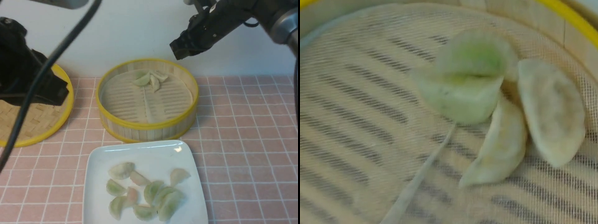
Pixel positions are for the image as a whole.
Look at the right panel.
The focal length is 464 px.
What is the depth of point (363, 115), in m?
0.277
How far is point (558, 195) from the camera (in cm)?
24.9
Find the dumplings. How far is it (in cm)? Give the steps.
Position in the image: (501, 149)
Opposite edges: (484, 183), (521, 109)
Size in the image = √((521 − 484)² + (183 − 109)²) = 83 px
Real size ≈ 4.6 cm
Distance = focal length × real size / size in the image = 464 × 4.6 / 83 = 25.7 cm
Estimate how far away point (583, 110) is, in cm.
25.3
